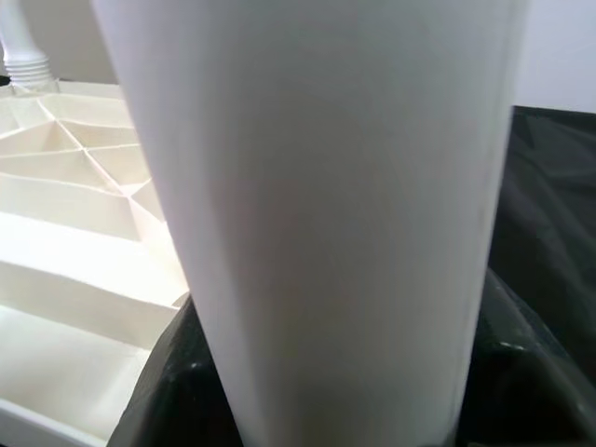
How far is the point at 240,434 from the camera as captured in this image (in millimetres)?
62

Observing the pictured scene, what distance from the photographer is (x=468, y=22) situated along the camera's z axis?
43 mm

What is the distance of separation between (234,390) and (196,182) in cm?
3.3

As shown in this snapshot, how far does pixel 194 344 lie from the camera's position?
0.06 meters

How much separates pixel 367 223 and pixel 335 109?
1.5 centimetres

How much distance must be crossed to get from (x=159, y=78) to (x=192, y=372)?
42mm

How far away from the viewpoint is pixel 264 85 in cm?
4.3

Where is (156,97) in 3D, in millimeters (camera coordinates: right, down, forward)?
(-18, -15, 48)

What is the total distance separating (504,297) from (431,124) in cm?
3.6

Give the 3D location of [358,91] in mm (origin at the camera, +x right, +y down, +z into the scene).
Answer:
(7, -15, 44)

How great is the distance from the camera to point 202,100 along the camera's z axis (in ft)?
0.15

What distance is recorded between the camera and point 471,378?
58 millimetres

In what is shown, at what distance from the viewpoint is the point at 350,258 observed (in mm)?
52

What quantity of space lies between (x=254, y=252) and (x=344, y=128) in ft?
0.07

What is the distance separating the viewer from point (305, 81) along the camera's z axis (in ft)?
0.14

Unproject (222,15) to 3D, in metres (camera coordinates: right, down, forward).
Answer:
(-0.008, -0.022, 0.041)

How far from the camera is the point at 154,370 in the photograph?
0.06 meters
